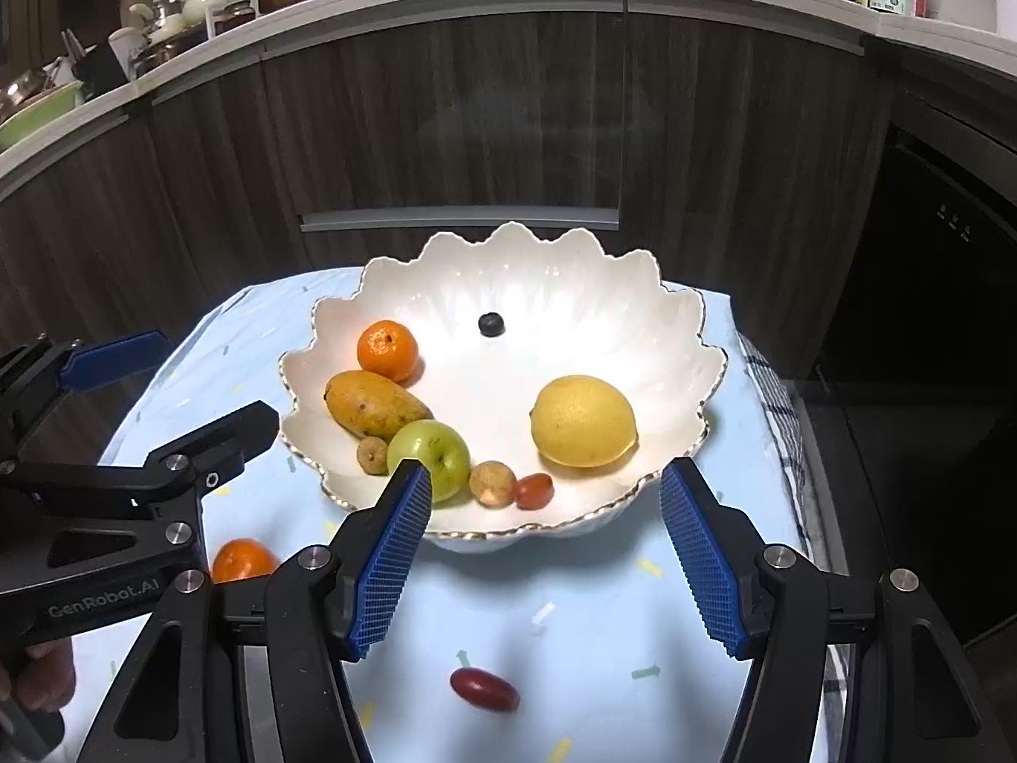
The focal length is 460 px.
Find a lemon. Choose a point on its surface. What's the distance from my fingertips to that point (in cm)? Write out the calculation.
Where the fingertips would meet: at (549, 473), depth ≈ 12.9 cm
Lemon: at (581, 422), depth ≈ 24.5 cm
Forward = object depth - fingertip depth = 24.5 - 12.9 = 11.6 cm
Right of the fingertips ≈ 1.8 cm
Down from the fingertips ≈ 0.4 cm
Straight-line distance = √(forward² + right² + down²) = √(11.6² + 1.8² + 0.4²) = 11.7 cm
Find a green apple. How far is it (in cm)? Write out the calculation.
Position in the image: (428, 442)
Edge pixels: (395, 434), (467, 480)
Span in pixels = √((467 - 395)² + (480 - 434)²) = 85 px
Real span ≈ 4.7 cm
Depth = focal length · real span / span in pixels = 460 · 4.7 / 85 = 25.4 cm
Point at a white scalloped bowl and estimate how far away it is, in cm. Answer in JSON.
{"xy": [577, 308], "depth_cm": 37.1}
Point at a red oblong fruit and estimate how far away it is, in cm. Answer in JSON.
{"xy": [486, 691], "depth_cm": 16.8}
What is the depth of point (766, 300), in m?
0.747
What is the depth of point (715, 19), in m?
0.465
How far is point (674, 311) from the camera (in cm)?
31.3
